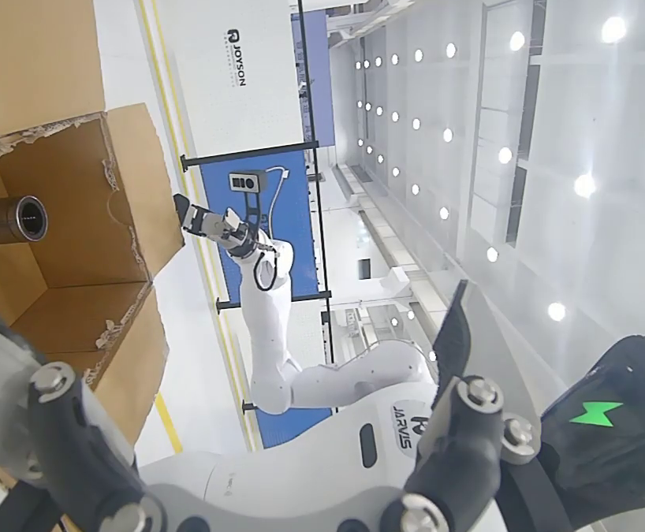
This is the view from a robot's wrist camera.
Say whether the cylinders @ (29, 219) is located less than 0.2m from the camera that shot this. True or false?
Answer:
false
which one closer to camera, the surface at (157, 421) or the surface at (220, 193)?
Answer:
the surface at (157, 421)
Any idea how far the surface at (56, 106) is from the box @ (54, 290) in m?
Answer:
0.30m
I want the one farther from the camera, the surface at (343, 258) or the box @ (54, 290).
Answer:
the surface at (343, 258)
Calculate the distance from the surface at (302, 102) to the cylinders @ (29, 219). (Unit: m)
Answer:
2.77m
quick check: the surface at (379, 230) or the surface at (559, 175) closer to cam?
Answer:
the surface at (559, 175)
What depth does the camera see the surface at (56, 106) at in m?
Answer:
0.30m
